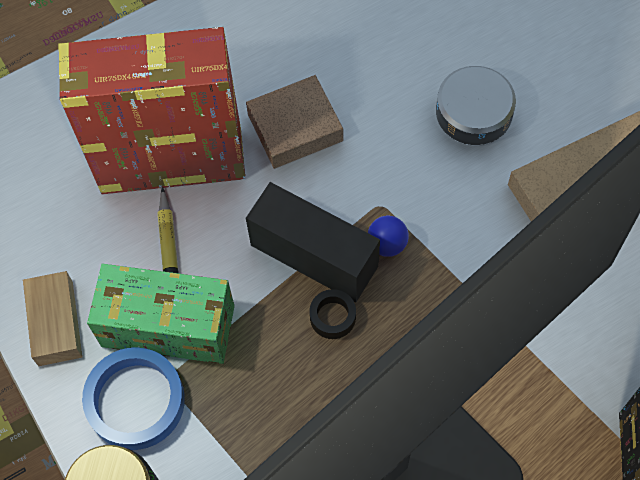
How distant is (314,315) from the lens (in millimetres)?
1189

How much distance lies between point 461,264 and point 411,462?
220 millimetres

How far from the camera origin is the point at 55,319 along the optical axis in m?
1.18

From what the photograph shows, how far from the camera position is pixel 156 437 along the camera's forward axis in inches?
44.91

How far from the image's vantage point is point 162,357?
3.835ft

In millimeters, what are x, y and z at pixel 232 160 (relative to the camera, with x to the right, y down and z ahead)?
(-92, -84, 1232)

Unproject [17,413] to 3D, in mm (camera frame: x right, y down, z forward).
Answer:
(-528, 303, 2044)

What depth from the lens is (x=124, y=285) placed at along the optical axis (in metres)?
1.15

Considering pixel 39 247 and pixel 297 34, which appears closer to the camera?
pixel 39 247

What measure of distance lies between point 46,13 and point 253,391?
143.6 centimetres

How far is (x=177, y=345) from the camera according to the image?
1155 millimetres

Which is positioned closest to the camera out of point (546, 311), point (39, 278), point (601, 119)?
point (546, 311)

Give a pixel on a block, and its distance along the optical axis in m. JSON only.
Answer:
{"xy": [52, 318], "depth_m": 1.184}

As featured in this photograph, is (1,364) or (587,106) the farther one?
(1,364)

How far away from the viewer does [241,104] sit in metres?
1.31

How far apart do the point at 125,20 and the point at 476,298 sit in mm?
767

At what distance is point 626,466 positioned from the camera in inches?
44.05

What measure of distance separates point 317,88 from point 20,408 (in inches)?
40.68
